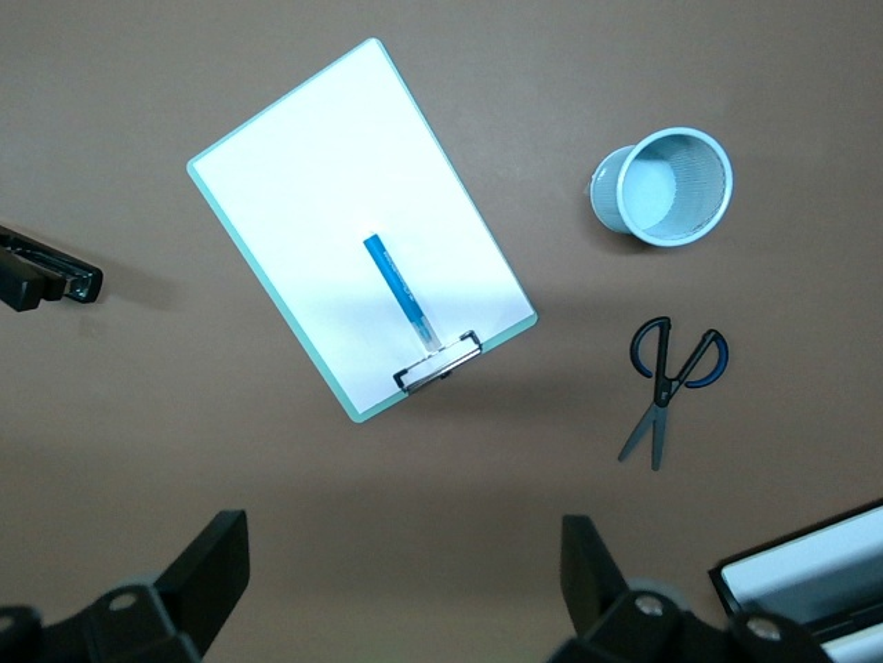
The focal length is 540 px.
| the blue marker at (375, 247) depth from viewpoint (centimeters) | 51.2 |
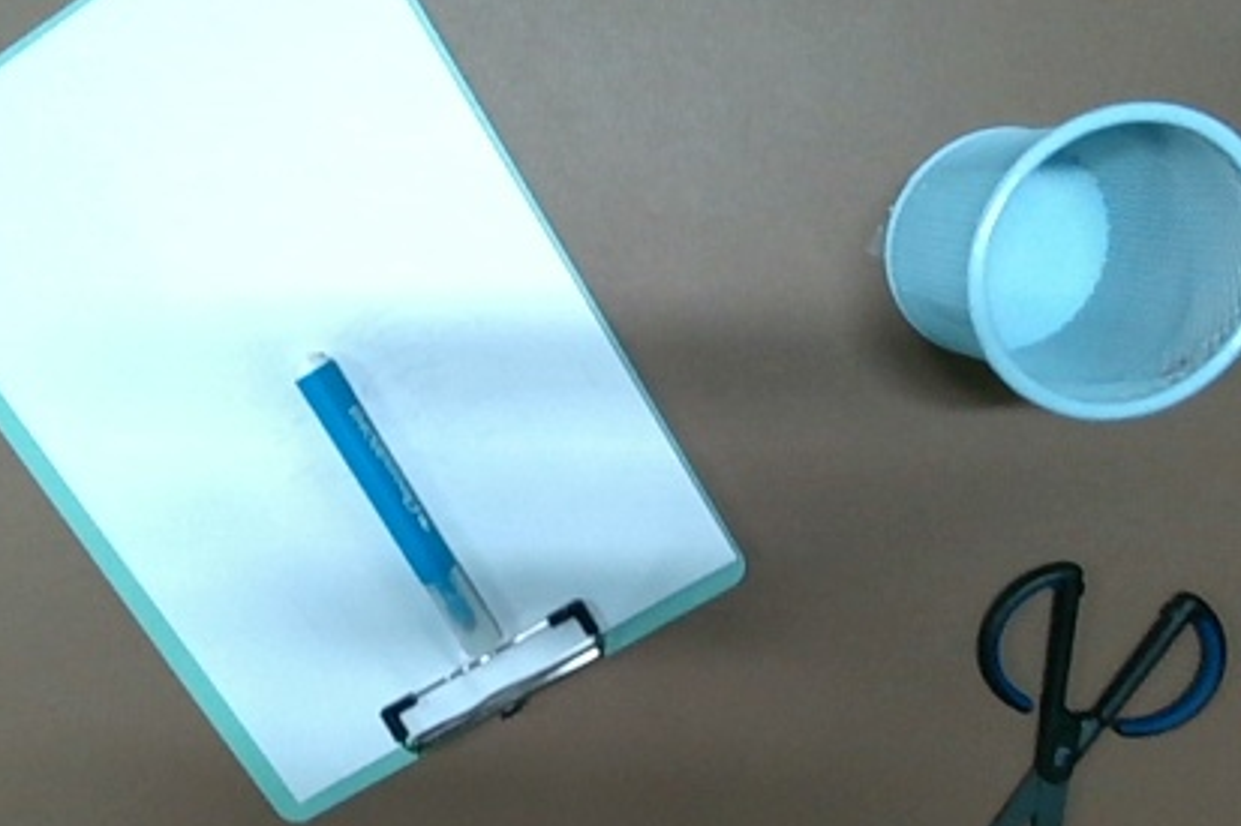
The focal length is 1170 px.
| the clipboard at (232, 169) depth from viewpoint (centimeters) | 42.4 |
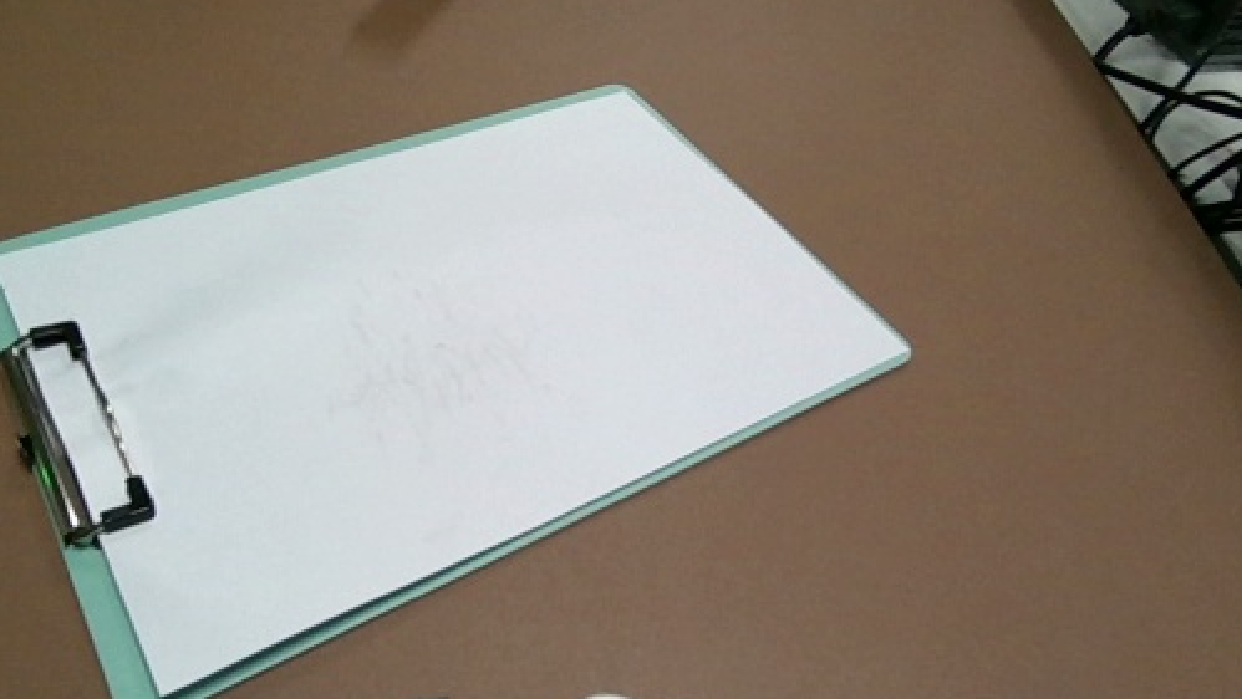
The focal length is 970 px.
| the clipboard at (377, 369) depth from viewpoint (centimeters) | 35.4 |
